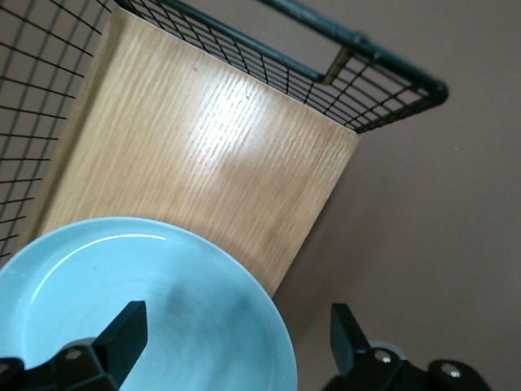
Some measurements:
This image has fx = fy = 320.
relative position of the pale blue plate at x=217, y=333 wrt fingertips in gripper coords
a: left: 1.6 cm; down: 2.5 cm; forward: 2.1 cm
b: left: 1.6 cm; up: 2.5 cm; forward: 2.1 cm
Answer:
a
